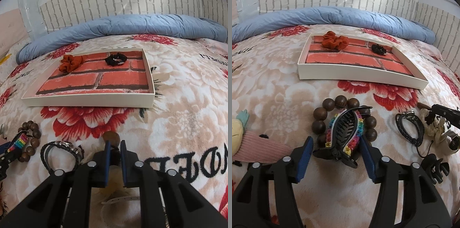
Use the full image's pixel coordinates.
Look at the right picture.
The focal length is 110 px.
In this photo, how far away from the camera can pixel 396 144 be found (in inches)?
5.86

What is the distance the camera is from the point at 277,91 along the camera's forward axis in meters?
0.162

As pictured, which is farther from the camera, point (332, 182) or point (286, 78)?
point (286, 78)

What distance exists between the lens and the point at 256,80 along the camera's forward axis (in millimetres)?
168

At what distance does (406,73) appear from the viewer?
0.290m

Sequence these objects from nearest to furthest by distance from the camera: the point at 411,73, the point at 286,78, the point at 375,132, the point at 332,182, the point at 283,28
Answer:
the point at 332,182 → the point at 375,132 → the point at 286,78 → the point at 411,73 → the point at 283,28

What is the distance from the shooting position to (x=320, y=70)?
17.9 cm

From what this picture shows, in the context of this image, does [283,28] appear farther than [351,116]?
Yes

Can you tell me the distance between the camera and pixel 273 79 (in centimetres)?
17.7

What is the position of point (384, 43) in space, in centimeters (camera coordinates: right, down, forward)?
(16.4, -28.4, 35.1)

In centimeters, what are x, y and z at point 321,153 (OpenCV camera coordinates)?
(-2.4, 4.0, 10.3)

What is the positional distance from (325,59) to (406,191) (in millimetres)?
280

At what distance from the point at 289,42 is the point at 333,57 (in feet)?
0.695

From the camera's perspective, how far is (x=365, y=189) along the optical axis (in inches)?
4.22

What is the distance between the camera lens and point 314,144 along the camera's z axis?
0.129m

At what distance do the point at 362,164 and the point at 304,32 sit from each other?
578 mm

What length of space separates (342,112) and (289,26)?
768 mm
